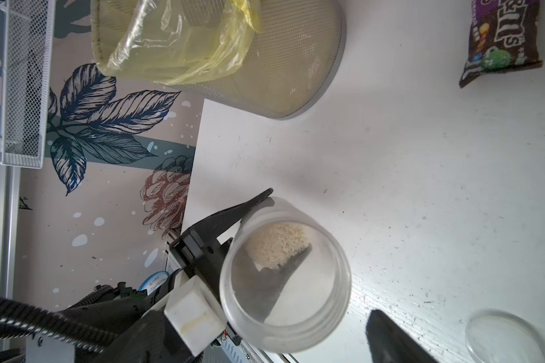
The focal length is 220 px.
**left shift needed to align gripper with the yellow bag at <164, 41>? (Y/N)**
Y

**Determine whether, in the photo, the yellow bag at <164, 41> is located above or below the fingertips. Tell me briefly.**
In the photo, the yellow bag at <164, 41> is above the fingertips.

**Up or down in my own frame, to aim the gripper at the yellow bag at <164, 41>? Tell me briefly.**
Move up.

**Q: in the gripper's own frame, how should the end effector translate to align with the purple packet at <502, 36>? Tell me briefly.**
Slide 232 mm right and 121 mm up.

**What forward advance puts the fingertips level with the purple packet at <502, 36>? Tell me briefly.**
199 mm.

